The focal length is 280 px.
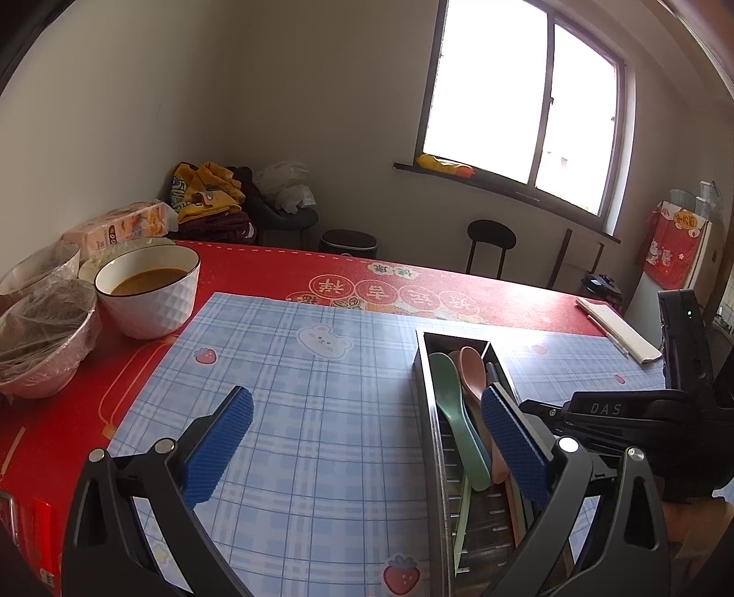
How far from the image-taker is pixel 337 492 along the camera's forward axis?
17.2cm

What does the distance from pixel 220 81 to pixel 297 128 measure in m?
0.418

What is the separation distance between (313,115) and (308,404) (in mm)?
1176

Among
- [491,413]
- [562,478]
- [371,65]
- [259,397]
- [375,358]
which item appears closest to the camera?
[562,478]

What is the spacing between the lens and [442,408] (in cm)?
24.3

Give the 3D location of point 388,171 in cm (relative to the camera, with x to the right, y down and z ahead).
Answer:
(10.1, -57.9, 112.5)

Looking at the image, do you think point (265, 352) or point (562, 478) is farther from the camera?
point (265, 352)

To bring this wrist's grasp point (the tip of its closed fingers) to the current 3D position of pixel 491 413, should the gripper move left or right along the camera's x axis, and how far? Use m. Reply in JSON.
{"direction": "right", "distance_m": 0.049}

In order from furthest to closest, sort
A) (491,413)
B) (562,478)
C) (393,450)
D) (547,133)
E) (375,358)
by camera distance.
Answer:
(547,133), (375,358), (393,450), (491,413), (562,478)

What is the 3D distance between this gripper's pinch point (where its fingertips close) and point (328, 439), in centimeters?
11.6

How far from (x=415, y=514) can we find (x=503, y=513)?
0.243 ft

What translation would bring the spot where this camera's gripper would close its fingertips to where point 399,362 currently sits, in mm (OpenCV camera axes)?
(40, 29, 184)

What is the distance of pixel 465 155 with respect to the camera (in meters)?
1.221

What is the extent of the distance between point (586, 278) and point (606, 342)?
3.410 ft

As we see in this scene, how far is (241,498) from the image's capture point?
152mm

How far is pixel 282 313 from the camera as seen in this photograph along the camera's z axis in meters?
0.362

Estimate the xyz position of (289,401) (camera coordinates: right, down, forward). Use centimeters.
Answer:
(-6.9, 8.7, 24.2)

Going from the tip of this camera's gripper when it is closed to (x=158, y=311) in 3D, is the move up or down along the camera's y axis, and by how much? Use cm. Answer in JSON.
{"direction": "up", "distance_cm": 2.8}

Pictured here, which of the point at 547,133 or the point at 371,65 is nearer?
the point at 371,65

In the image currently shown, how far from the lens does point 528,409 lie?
0.585 ft

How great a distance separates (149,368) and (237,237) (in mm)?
550

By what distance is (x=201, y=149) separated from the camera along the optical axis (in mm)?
818

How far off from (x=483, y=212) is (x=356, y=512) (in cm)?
133.9

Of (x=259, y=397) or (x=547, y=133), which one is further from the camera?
(x=547, y=133)

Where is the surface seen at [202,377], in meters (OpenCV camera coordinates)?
(-0.161, 0.071, 0.241)

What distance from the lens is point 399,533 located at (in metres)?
0.147

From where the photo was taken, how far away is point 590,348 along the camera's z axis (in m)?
0.400
